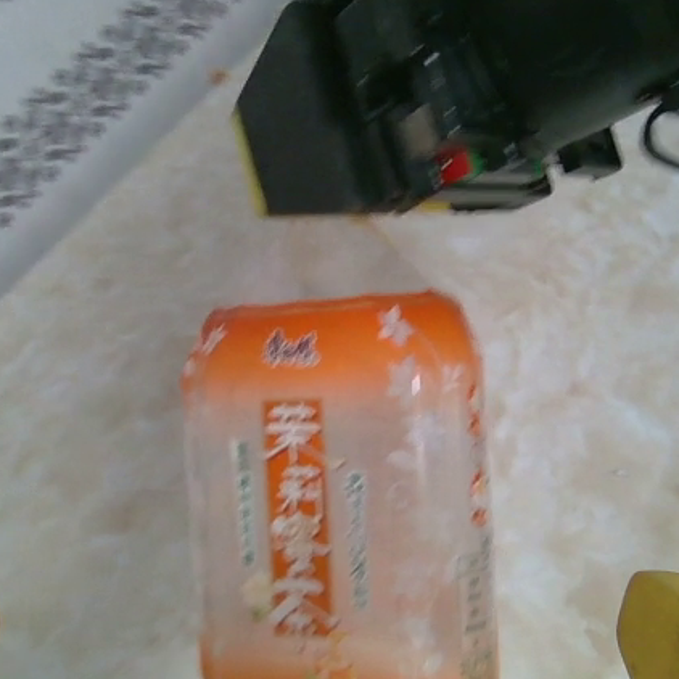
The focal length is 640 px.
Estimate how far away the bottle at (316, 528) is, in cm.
19.8
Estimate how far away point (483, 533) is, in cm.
18.6
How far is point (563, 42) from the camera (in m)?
0.14
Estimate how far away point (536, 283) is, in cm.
44.2
